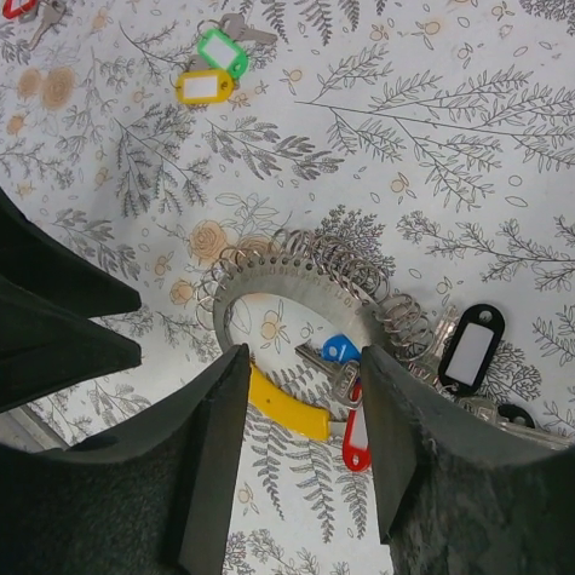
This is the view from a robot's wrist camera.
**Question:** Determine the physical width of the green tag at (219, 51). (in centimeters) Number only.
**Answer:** 2.3

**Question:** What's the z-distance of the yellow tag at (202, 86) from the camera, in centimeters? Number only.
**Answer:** 33.2

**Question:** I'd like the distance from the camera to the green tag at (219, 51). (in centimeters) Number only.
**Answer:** 33.1

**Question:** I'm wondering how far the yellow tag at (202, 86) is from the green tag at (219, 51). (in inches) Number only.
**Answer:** 1.1

